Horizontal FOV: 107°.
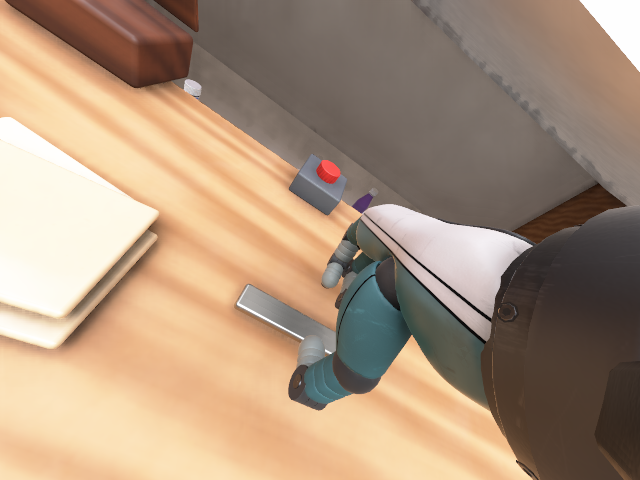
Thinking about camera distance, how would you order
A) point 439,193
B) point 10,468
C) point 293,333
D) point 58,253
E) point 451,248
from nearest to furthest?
point 451,248, point 10,468, point 58,253, point 293,333, point 439,193

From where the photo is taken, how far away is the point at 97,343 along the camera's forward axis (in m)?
0.13

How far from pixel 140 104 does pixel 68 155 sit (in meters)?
0.12

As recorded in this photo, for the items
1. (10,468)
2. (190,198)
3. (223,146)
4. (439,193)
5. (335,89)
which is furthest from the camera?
(439,193)

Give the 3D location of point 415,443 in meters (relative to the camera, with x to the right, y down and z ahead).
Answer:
(0.077, 0.164, 0.193)

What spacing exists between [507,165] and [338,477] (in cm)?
144.2

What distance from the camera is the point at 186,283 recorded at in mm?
170

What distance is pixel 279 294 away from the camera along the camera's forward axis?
8.05 inches

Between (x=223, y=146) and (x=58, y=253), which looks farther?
(x=223, y=146)

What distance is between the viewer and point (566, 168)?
3.638ft

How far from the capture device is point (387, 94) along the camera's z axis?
3.572ft

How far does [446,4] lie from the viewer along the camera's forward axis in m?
0.50

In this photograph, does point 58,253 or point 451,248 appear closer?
point 451,248

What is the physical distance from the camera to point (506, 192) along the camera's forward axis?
1240 mm

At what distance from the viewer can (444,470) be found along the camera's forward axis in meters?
0.19

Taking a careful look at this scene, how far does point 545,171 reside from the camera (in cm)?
113.7

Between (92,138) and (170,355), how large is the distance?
0.617ft

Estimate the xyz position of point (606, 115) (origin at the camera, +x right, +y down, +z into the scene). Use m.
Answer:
(0.395, -0.172, 0.330)

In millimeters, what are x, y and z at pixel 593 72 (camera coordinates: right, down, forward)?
(293, -179, 256)

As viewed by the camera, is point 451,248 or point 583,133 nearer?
point 451,248

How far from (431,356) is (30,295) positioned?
0.17 meters

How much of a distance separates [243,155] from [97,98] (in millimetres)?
135

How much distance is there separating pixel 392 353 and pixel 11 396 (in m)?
0.17
